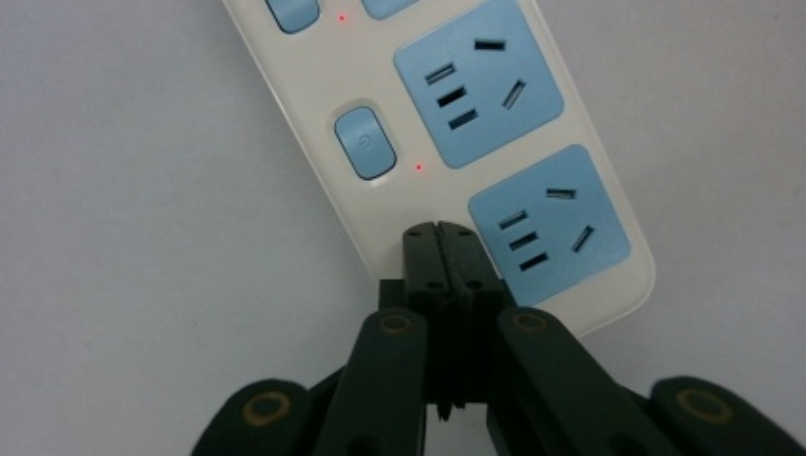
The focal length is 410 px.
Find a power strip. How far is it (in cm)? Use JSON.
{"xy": [424, 90], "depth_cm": 10.6}
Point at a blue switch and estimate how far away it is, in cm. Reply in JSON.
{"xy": [360, 130], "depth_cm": 10.8}
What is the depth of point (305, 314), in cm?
14.3
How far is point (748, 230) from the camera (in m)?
0.139
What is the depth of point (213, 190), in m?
0.138
